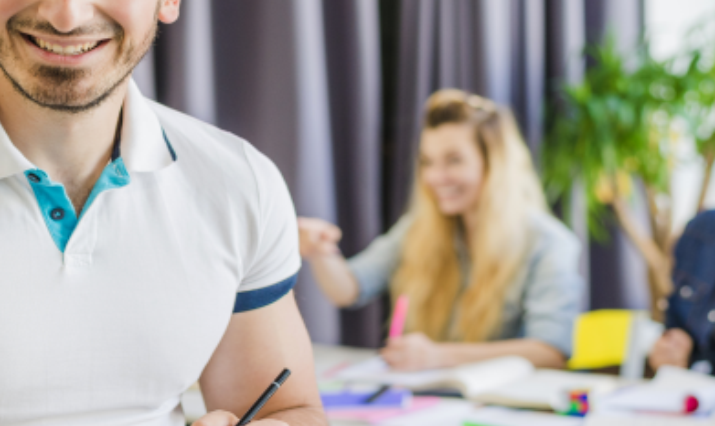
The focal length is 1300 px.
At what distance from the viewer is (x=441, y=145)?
123 inches

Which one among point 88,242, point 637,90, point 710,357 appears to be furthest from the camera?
point 637,90

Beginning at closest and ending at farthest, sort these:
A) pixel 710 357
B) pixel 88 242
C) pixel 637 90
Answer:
pixel 88 242
pixel 710 357
pixel 637 90

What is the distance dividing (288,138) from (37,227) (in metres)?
2.69

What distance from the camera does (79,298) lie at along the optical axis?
1323 mm

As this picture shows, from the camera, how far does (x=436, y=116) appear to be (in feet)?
10.5

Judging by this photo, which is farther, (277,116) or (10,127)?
(277,116)

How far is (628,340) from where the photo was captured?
3231 mm

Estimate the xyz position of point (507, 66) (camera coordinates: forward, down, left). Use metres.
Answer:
(4.35, -0.48, -0.49)

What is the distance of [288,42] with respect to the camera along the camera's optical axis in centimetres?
399

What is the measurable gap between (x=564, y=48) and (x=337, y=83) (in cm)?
76

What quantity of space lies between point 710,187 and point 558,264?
5.38ft

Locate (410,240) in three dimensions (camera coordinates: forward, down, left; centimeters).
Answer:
(320, 7, -13)

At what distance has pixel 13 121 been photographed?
1390 millimetres

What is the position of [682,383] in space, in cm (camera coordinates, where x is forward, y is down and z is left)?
(246, 32, -60)

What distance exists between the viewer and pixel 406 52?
14.4 ft

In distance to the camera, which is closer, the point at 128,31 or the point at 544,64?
the point at 128,31

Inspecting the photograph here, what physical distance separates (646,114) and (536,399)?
178 cm

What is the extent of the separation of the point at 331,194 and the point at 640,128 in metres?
0.96

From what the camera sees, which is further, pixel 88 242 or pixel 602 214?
pixel 602 214

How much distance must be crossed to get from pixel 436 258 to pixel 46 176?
6.09 ft

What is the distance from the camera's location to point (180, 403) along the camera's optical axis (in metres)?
1.50

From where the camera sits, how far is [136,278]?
4.47 ft
